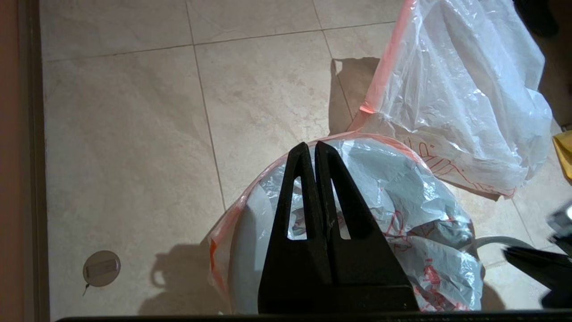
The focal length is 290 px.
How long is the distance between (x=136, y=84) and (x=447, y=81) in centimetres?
59.8

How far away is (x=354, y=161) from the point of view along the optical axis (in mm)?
313

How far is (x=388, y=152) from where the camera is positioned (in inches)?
12.32

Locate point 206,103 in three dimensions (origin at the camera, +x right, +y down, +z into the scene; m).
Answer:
(-0.173, -0.138, 0.629)

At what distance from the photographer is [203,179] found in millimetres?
576

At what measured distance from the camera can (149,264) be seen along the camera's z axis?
51.5 cm

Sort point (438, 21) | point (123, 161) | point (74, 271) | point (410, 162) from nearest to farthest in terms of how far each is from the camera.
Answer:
point (410, 162), point (438, 21), point (74, 271), point (123, 161)

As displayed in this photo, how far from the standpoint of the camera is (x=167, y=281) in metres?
0.511

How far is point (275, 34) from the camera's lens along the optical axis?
712 millimetres

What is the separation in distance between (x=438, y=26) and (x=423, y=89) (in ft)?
0.283

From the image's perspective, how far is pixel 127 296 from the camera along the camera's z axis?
49.6 centimetres

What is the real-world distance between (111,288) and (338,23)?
2.528ft

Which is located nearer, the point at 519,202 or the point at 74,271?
the point at 74,271

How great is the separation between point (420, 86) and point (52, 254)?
2.205ft

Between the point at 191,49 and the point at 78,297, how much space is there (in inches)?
21.24

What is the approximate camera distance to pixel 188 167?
579 mm

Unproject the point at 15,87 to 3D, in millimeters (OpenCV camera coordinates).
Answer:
(-484, -144, 516)

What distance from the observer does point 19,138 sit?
49.9cm

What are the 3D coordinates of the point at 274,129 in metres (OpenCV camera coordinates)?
(-0.026, -0.083, 0.630)

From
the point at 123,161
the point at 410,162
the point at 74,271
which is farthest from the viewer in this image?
the point at 123,161

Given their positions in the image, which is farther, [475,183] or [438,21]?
[475,183]

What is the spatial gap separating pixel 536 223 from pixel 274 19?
76.3 centimetres

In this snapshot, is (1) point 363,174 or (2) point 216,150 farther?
(2) point 216,150
